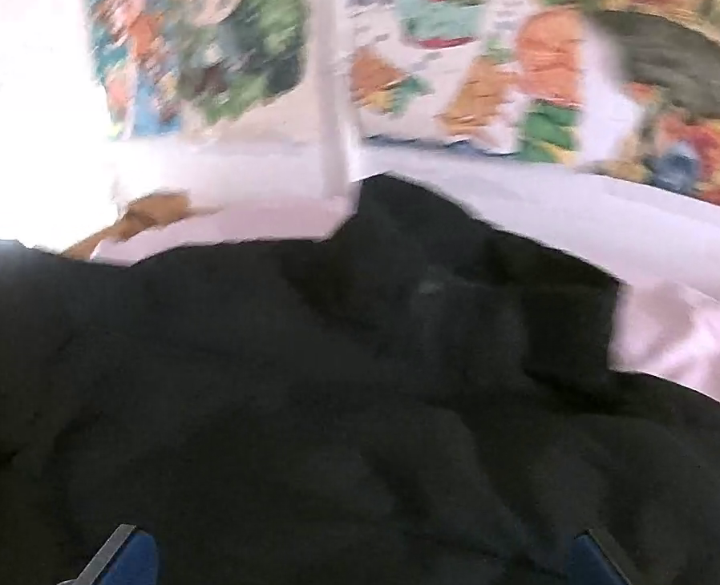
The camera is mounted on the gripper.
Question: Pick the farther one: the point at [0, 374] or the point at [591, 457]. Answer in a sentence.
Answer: The more distant is the point at [0, 374].

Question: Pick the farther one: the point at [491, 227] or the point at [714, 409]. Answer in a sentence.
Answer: The more distant is the point at [491, 227].

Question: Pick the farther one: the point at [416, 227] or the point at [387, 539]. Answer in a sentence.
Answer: The more distant is the point at [416, 227].

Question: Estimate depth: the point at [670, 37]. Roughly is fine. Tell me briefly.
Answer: Around 15 inches.

